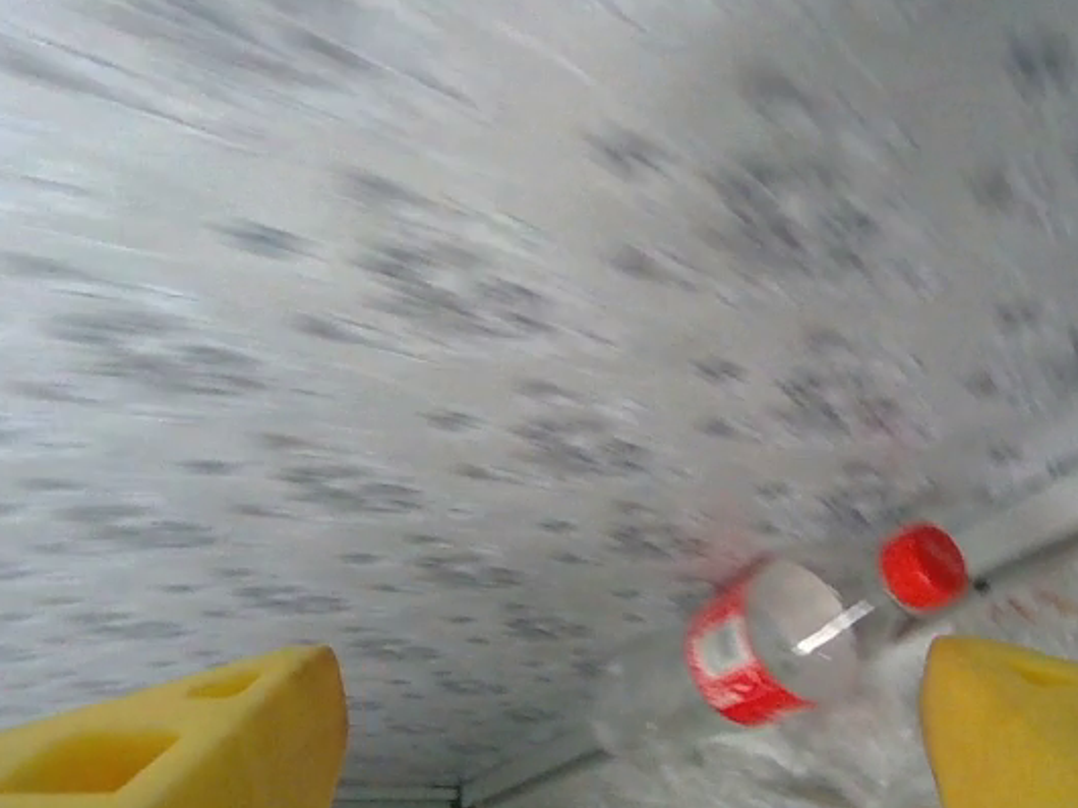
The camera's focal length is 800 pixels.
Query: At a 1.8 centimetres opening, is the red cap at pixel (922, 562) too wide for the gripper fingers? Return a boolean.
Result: True
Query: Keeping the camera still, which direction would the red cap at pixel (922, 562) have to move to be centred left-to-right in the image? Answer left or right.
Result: Left.
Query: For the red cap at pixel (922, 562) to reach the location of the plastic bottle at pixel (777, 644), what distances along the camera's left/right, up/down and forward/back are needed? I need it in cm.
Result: 4 centimetres to the left, 5 centimetres down, 5 centimetres forward.
